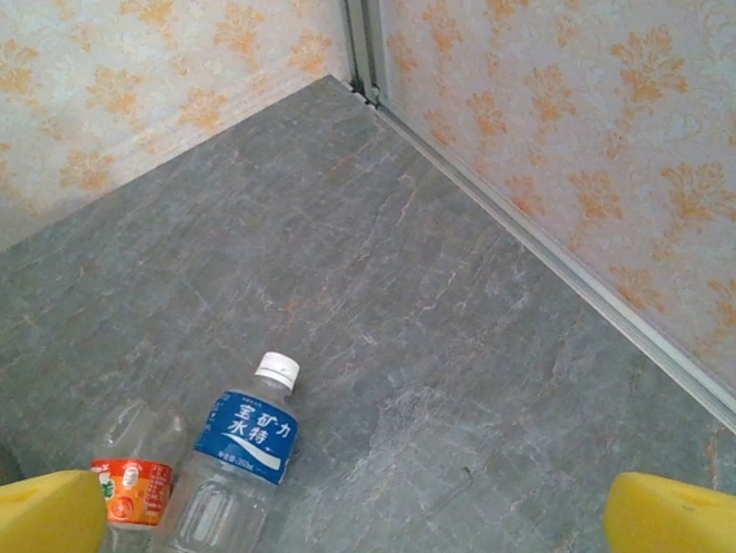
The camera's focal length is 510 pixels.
Input: If you listed the objects in the order a Hebrew reader scans a line, which comes first, the red-orange label seen at 134,485 or the blue label seen at 249,433?
Output: the blue label
Input: In OpenGL-style texture coordinates with v = 0 at the bottom of the image, which has the greater v, the blue-label white-cap bottle seen at 207,536 or the blue label seen at 249,433?
Output: the blue label
Input: To guide a person at the camera from the red-orange label seen at 134,485 to the blue label seen at 249,433, do I say go right or left?
Output: right
Input: In the camera image, with column numbers increasing rightward, does the blue-label white-cap bottle seen at 207,536 have a larger or smaller column number than the gripper?
Output: smaller
